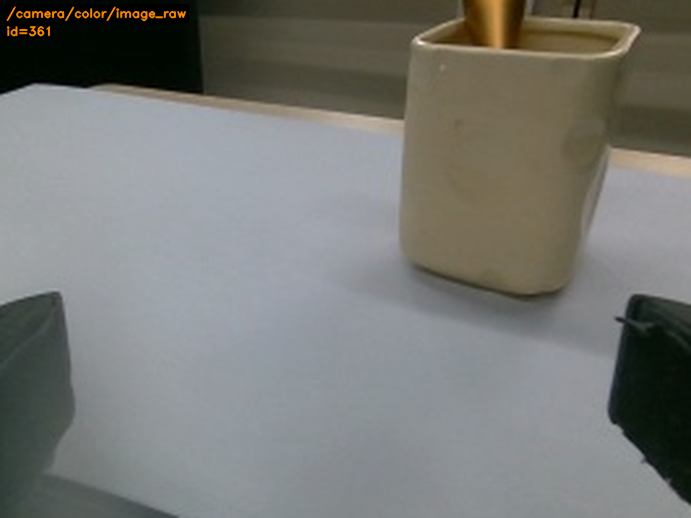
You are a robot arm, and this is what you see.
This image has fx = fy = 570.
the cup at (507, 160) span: 13.1cm
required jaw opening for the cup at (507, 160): 8.1cm
